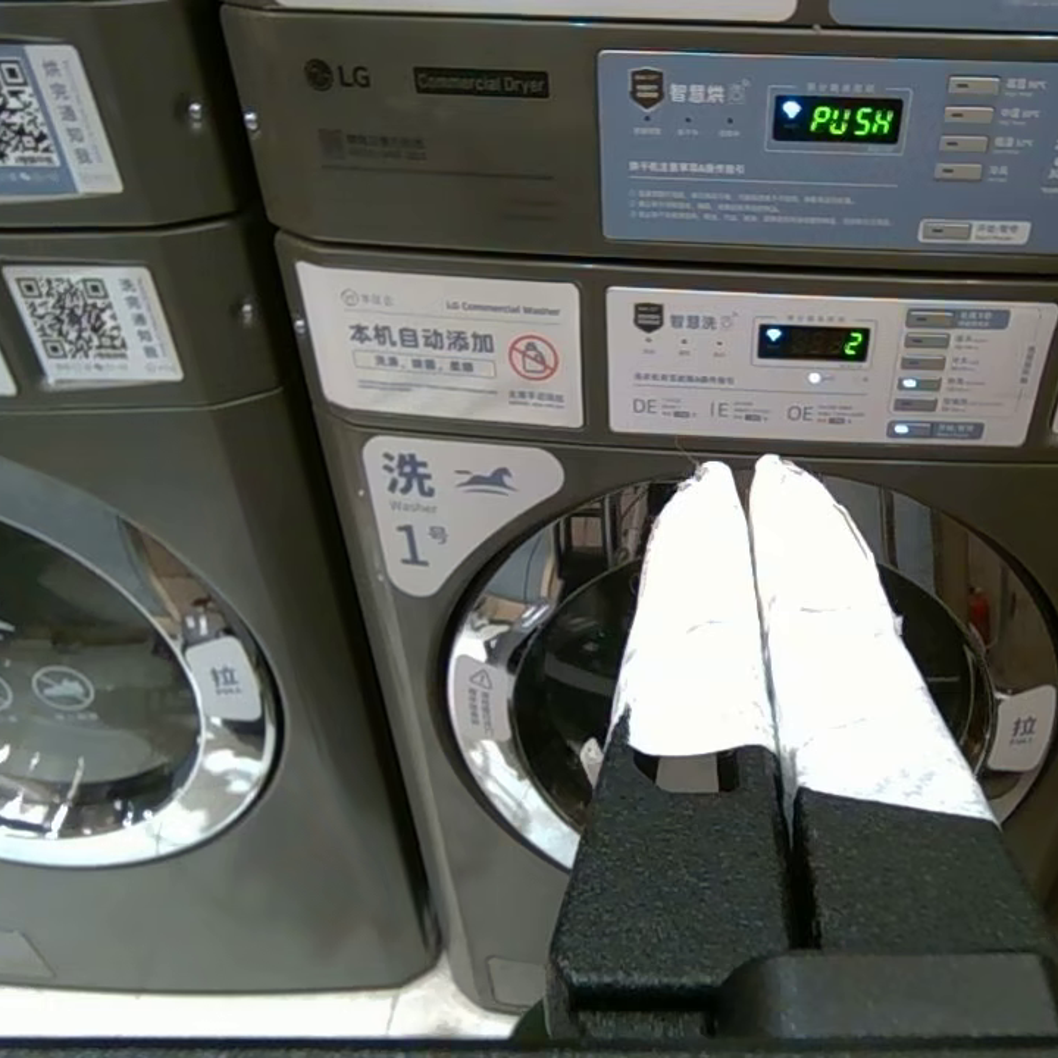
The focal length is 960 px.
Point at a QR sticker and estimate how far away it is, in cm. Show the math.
Position in the image: (91, 306)
Opposite edges: (25, 326), (165, 322)
Apparent size = sqrt((165 - 25)^2 + (326 - 322)^2) = 140 px
Real size ≈ 9.6 cm
Depth = focal length * real size / apparent size = 960 * 9.6 / 140 = 65.8 cm
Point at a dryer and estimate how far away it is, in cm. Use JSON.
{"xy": [52, 714], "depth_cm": 91.4}
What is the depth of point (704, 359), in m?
0.62
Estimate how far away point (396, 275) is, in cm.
61.0
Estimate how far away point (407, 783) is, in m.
0.97
